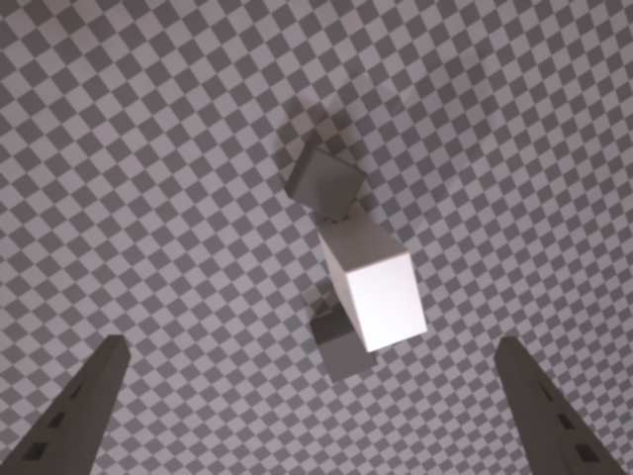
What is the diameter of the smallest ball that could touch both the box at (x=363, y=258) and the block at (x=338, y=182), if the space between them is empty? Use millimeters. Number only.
8
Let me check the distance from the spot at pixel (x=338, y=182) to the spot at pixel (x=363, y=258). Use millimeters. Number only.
42
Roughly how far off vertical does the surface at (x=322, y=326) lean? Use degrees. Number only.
0
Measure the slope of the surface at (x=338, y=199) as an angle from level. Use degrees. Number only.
0
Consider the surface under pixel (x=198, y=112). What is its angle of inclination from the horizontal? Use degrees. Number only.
0
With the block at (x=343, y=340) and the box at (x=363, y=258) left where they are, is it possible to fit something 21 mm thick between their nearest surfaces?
No
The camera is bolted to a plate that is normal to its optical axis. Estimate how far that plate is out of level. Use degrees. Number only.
19
